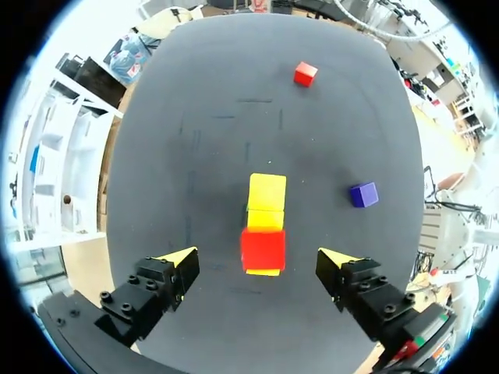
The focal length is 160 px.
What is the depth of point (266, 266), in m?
0.11
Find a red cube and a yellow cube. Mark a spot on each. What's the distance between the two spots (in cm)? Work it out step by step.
Red cube: pixel (306, 73), depth: about 20.9 cm
Yellow cube: pixel (267, 187), depth: about 14.1 cm
Gap across the image: about 20.0 cm
Depth gap = 20.9 - 14.1 = 6.8 cm
Distance = sqrt(gap across the image^2 + depth gap^2) = sqrt(20.0^2 + 6.8^2) = 21.1 cm
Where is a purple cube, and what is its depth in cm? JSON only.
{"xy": [364, 194], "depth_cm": 19.2}
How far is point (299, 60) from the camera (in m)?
0.24
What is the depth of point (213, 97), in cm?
24.4
